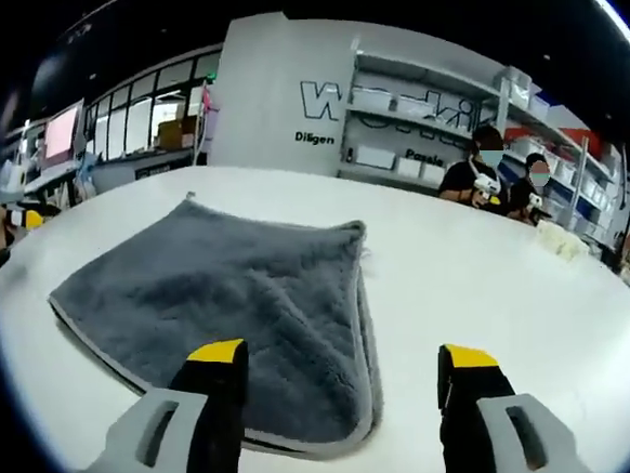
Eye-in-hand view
Find the depth of point [260, 129].
A: 2.49 metres
B: 1.64 metres
A
Distance of point [410, 340] from the lens?
A: 0.05 metres
B: 0.10 metres
C: 0.19 metres
D: 0.02 metres
C
What's the depth to point [331, 86]?
A: 18.27 metres
B: 4.48 metres
C: 9.05 metres
D: 2.22 metres
D
Depth estimate for point [379, 378], please.
A: 0.15 metres
B: 0.27 metres
A
Distance from camera to point [369, 169] minus distance to point [166, 174]: what is it?
A: 1.25 metres
B: 2.28 metres
C: 4.14 metres
A
I want to know how far point [432, 156] is from the camera.
A: 4.67 metres
B: 9.47 metres
C: 19.19 metres
D: 2.30 metres
D
